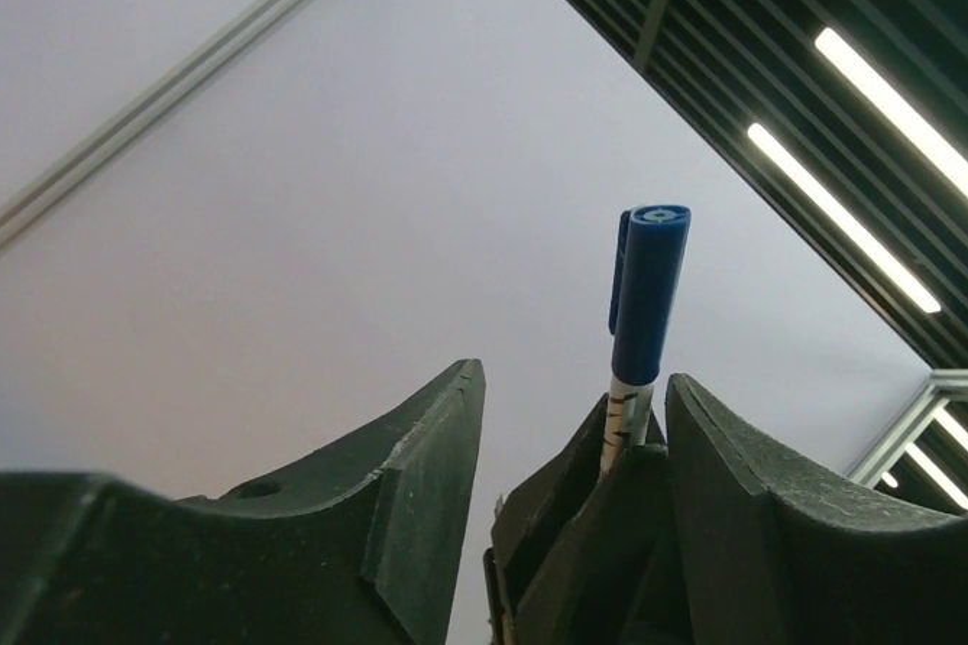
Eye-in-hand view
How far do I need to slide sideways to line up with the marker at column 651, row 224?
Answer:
right by 1.4 centimeters
